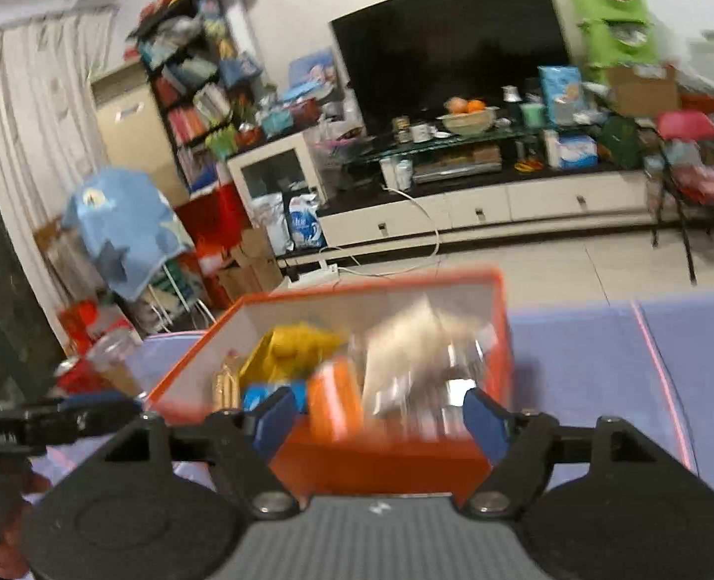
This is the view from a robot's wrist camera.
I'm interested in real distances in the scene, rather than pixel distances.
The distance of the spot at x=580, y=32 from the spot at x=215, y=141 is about 2036 mm.
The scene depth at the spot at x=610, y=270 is 1027 mm.
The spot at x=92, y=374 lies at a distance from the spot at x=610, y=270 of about 1379 mm.
